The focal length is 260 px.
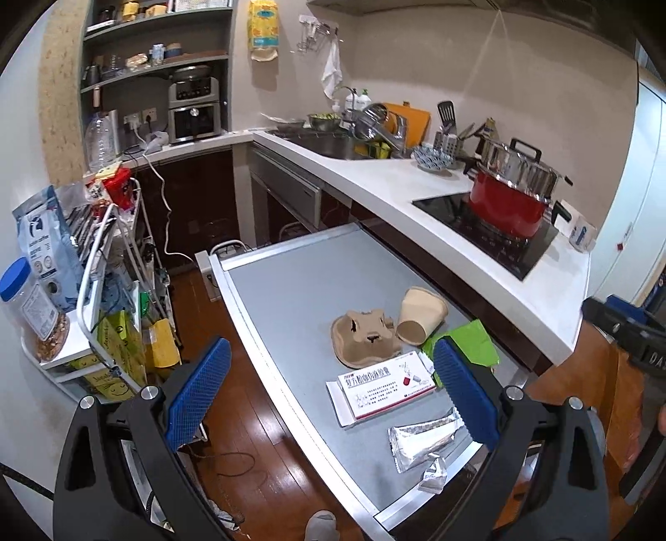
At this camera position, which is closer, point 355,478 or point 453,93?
point 355,478

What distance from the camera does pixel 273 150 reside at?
36.76 inches

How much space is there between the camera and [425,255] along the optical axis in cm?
49.3

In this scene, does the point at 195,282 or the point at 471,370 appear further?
the point at 195,282

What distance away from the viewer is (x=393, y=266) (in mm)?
544

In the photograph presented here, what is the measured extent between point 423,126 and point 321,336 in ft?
3.343

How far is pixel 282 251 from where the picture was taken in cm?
55.4

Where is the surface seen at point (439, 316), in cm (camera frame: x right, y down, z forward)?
(18.1, 7.4, 39.4)

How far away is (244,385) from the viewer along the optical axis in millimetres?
988

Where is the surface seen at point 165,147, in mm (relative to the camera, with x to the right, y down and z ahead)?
(-775, -587, 916)

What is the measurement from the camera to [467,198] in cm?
60.3

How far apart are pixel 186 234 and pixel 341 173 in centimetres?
107.5

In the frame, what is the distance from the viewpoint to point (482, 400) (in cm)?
6.5

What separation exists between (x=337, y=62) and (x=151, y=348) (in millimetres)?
1602

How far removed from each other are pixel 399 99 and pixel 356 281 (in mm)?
1050

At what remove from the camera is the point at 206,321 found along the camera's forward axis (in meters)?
1.213
